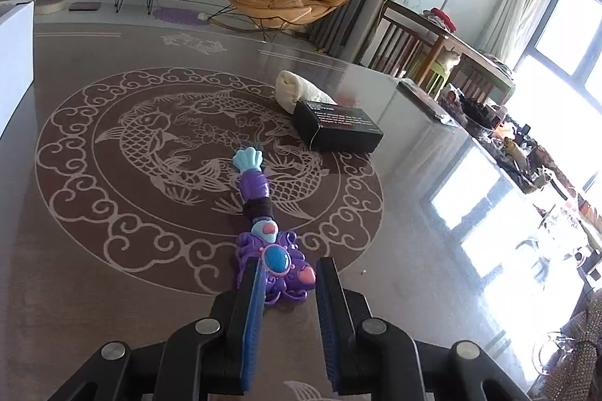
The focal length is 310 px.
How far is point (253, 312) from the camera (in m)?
0.089
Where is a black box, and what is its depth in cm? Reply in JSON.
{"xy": [336, 131], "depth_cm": 34.2}
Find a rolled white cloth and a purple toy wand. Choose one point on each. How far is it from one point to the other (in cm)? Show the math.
Rolled white cloth: at (294, 87), depth ≈ 36.1 cm
Purple toy wand: at (255, 187), depth ≈ 23.0 cm
Gap across the image ≈ 12.5 cm
Depth gap = 36.1 - 23.0 = 13.1 cm
Straight-line distance = √(gap across the image² + depth gap²) = √(12.5² + 13.1²) = 18.1 cm
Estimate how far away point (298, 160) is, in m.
0.330
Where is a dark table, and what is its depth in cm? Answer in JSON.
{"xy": [91, 293], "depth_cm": 15.4}
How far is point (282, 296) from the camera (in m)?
0.205
